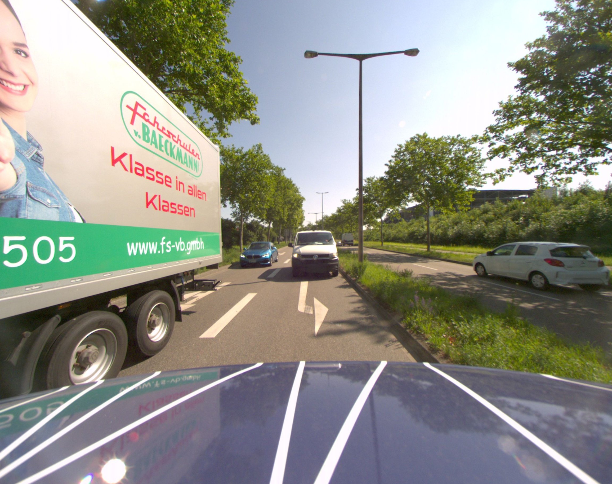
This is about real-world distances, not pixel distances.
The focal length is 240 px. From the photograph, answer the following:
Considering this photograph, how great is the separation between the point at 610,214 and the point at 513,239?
267 inches

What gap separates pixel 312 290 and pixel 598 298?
712 cm

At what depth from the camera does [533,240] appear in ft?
78.3

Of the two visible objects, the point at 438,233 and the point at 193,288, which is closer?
the point at 193,288

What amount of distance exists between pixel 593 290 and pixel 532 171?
27.2 ft

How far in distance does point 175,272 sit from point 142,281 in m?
0.56

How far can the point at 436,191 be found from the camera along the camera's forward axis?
19.4 m

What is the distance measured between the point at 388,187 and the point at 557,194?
23018 mm

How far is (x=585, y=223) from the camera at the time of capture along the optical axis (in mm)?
19417

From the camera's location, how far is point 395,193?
75.6ft

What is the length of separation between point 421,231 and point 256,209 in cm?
3570

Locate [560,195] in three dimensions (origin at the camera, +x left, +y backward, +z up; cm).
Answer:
(-2970, -2874, 546)

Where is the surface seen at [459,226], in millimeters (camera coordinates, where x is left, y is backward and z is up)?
(-22460, -35864, 2288)

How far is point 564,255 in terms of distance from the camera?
7.12 meters

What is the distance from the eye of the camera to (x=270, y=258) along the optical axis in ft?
44.8

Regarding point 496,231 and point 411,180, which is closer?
point 411,180

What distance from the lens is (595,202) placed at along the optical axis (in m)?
19.9

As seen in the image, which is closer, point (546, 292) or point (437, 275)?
point (546, 292)

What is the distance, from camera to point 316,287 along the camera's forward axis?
26.8 ft

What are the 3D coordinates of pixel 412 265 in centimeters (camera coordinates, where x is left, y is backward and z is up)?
(-648, -1484, -146)

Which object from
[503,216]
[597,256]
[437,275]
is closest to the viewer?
[597,256]

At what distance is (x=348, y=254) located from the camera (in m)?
16.9

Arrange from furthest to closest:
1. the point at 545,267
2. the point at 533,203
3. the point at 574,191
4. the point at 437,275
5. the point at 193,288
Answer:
the point at 533,203, the point at 574,191, the point at 437,275, the point at 545,267, the point at 193,288
